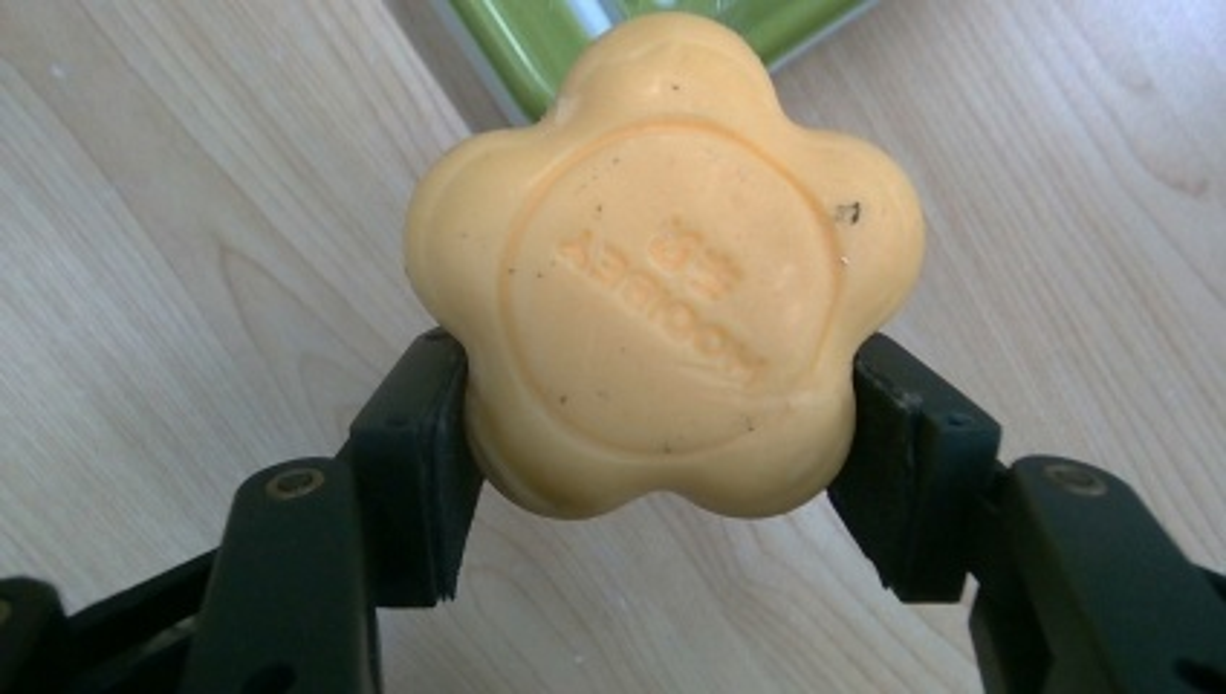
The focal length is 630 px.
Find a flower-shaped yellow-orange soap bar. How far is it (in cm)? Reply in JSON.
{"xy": [666, 241], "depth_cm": 6.6}
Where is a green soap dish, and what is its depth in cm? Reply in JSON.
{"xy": [524, 36], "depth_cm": 10.8}
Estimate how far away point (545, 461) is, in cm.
7.4
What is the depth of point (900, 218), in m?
0.071
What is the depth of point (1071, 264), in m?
0.166
